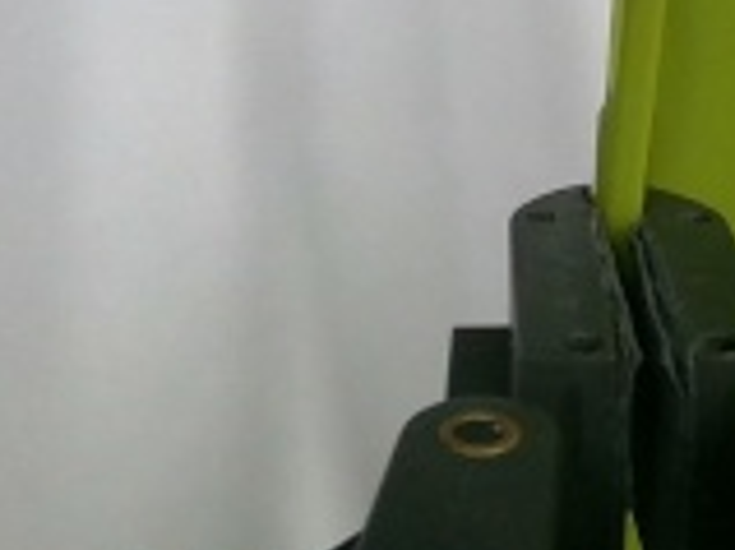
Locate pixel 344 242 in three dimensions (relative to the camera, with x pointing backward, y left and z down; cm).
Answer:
(-20.0, 0.4, -0.7)

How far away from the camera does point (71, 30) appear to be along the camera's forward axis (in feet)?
0.657

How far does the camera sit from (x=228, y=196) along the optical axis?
0.198 meters

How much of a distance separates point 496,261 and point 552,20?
2.34 inches

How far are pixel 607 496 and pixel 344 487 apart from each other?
123mm

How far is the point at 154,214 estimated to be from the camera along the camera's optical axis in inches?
7.66

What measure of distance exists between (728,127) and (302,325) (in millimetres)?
113

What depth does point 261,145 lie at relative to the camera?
0.663ft

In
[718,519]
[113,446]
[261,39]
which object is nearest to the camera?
[718,519]

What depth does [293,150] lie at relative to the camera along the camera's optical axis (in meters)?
0.203

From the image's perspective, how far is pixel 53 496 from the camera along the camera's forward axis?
180mm

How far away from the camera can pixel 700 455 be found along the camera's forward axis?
0.067 meters

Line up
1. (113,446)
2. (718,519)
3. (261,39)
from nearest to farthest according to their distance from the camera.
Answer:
(718,519), (113,446), (261,39)

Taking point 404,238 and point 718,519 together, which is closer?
point 718,519

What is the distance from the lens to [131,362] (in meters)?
0.187

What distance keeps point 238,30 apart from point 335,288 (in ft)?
0.186

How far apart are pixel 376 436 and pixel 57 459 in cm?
5.4

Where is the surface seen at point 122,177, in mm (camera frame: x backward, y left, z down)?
(-195, 45, -18)

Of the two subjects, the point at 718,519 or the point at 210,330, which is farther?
the point at 210,330

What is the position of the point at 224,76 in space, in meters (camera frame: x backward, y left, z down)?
(-0.204, 0.028, -0.040)

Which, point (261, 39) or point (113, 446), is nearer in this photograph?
point (113, 446)

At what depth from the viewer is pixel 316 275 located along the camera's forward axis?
19.7cm

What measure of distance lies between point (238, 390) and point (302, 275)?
0.081ft
